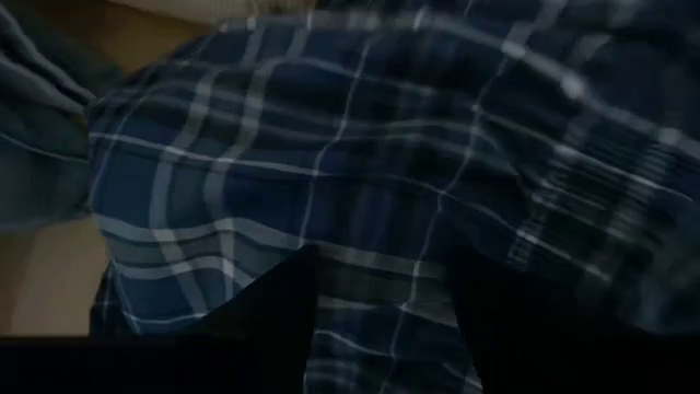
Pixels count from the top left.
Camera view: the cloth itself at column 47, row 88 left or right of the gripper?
From what I can see, left.
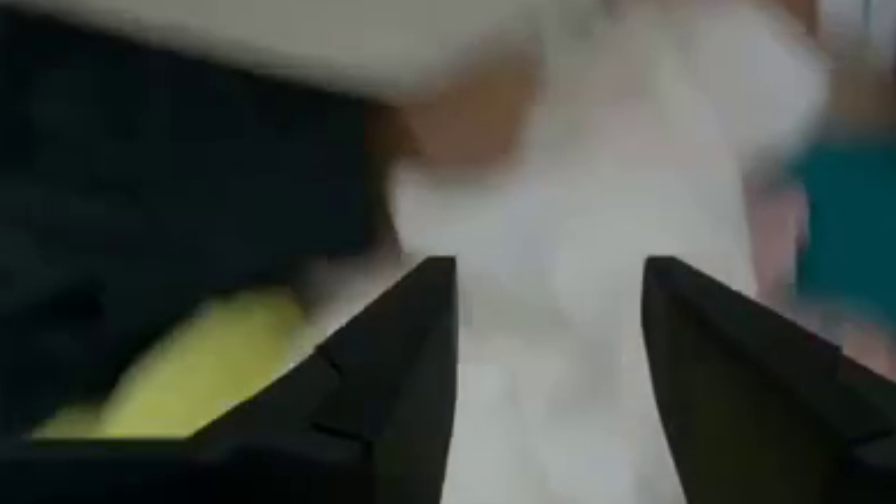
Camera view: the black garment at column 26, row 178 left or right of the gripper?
From what I can see, left.
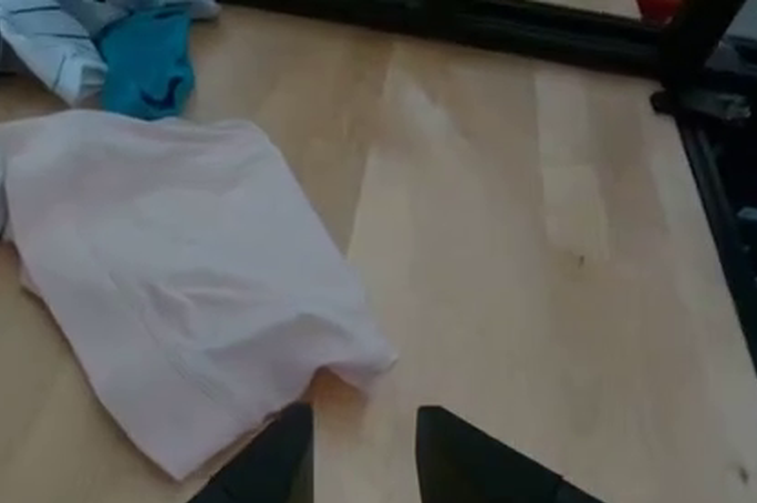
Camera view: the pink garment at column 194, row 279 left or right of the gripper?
From what I can see, left.
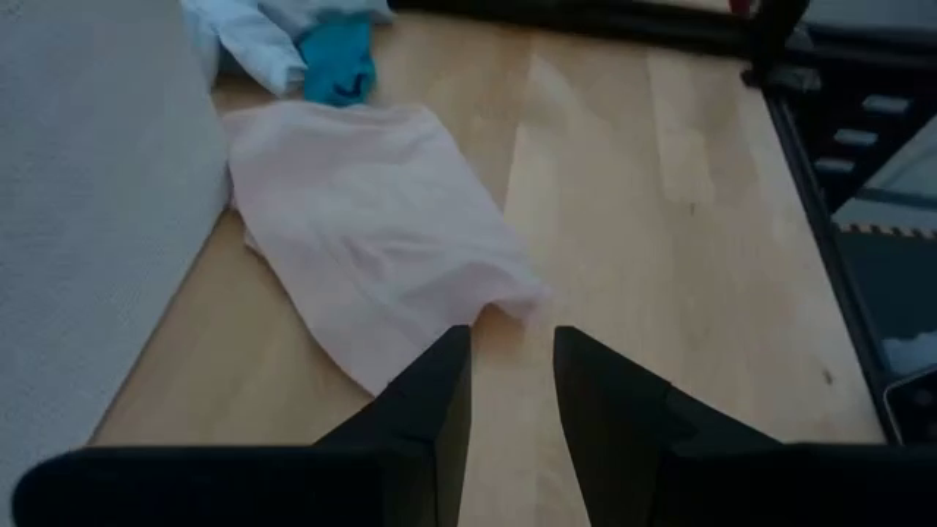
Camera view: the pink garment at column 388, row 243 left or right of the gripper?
From what I can see, left.
